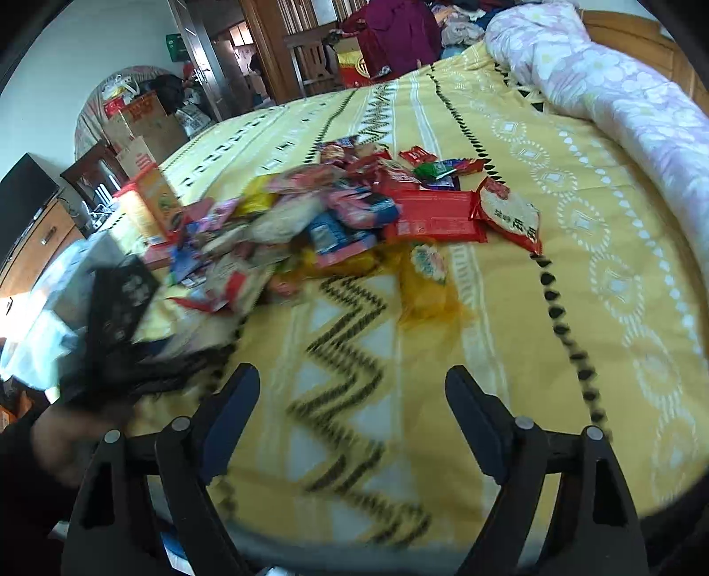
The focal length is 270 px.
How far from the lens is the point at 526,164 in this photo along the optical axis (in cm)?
33.4

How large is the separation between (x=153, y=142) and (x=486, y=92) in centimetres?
183.8

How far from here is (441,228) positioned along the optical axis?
0.882 feet

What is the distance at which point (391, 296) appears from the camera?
0.255m

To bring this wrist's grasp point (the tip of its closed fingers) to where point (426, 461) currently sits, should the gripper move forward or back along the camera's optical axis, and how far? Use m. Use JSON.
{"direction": "forward", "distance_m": 0.023}

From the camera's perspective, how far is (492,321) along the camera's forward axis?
212mm

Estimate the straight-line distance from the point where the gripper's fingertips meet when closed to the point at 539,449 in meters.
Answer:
0.091

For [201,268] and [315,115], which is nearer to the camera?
[201,268]

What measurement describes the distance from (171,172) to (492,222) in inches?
40.38

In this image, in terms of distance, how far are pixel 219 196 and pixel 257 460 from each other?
50.9 centimetres

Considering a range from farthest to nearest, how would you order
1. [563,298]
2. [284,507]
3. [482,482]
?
[563,298] → [284,507] → [482,482]

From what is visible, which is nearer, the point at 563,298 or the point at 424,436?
the point at 424,436

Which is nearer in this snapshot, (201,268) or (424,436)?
(424,436)

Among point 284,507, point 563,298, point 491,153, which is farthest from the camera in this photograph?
point 491,153

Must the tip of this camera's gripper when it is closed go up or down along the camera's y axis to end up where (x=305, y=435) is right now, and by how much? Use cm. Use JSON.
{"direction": "down", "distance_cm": 6.7}

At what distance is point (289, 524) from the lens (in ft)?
0.482

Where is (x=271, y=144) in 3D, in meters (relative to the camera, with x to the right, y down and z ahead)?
(-0.220, -0.400, 0.618)

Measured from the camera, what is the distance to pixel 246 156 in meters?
0.607

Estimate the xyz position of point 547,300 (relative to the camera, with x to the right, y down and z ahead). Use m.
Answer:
(0.180, 0.005, 0.208)

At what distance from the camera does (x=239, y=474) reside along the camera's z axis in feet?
0.565

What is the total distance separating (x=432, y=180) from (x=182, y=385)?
352 mm

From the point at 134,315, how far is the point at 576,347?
0.532 meters

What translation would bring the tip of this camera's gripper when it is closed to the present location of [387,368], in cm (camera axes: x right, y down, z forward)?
(2.5, 2.1, 7.9)

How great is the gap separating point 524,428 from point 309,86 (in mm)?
2136

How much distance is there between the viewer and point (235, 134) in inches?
32.18

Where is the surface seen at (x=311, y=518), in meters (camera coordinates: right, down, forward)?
(-0.032, 0.166, 0.149)

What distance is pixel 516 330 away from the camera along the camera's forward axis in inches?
7.87
